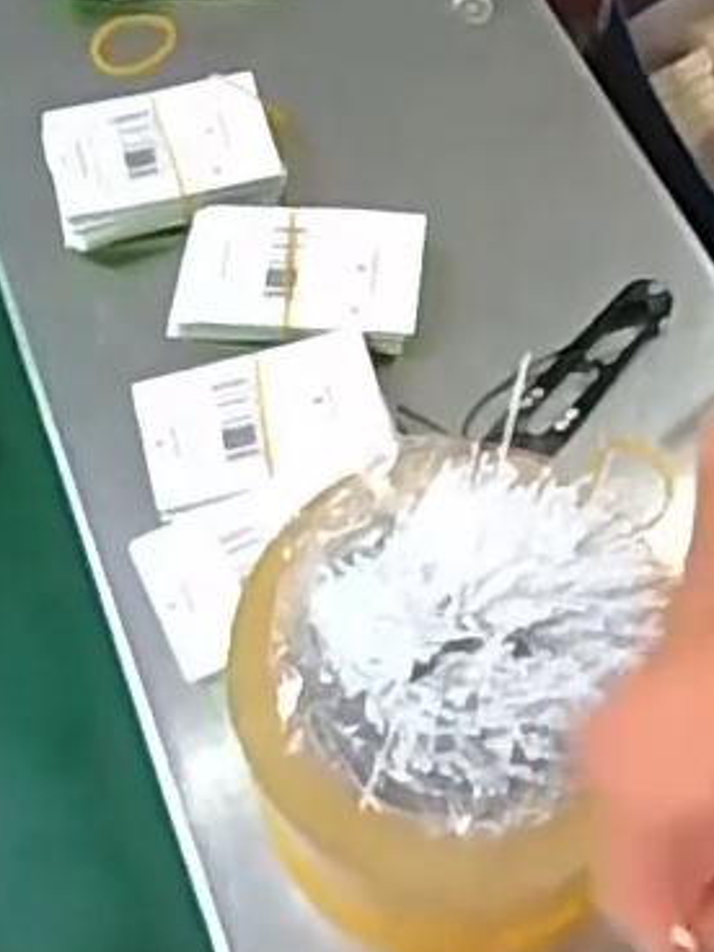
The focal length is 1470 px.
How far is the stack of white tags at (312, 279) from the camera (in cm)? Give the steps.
Opposite edges: (177, 271), (422, 285)
Real size ≈ 8.7 cm
Size in pixels = √((422 - 177)² + (285 - 271)²) = 245 px
Distance = focal length · real size / size in pixels = 1470 · 8.7 / 245 = 52.2 cm
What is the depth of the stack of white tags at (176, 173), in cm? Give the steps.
Opposite edges: (52, 186), (273, 134)
Real size ≈ 8.4 cm
Size in pixels = √((273 - 52)² + (186 - 134)²) = 227 px
Distance = focal length · real size / size in pixels = 1470 · 8.4 / 227 = 54.4 cm
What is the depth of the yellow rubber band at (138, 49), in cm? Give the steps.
Opposite edges: (87, 43), (178, 43)
Real size ≈ 3.7 cm
Size in pixels = 178 - 87 = 91 px
Distance = focal length · real size / size in pixels = 1470 · 3.7 / 91 = 59.8 cm
